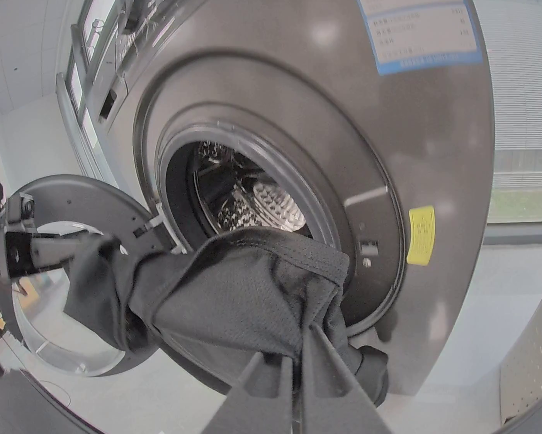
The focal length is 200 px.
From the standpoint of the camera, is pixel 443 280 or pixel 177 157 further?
pixel 177 157

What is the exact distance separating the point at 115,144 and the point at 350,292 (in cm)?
50.8

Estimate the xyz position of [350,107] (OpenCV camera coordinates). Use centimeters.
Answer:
(5.2, -7.4, 11.8)

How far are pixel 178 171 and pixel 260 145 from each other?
0.679ft

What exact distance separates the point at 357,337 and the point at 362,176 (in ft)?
0.806

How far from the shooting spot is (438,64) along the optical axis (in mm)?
73

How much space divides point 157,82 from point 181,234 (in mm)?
269

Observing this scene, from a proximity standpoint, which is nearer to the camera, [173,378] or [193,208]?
[193,208]

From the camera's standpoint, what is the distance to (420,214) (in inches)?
4.98

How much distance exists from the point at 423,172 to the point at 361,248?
93mm

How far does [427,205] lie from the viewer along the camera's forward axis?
12.0 centimetres

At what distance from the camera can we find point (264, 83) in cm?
14.4

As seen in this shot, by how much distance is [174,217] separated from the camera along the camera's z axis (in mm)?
365

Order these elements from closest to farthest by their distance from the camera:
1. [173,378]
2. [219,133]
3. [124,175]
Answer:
[219,133] < [124,175] < [173,378]

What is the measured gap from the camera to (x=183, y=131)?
0.225 m

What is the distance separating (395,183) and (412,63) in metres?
0.082

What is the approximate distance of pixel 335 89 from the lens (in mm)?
116

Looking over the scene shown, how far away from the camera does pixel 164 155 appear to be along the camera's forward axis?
0.887ft

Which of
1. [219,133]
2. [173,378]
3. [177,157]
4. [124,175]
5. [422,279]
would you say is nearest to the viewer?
[422,279]

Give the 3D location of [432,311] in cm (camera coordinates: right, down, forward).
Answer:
(16.9, 10.3, 16.2)

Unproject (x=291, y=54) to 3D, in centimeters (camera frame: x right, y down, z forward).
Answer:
(1.2, -11.5, 11.7)

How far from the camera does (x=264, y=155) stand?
182mm
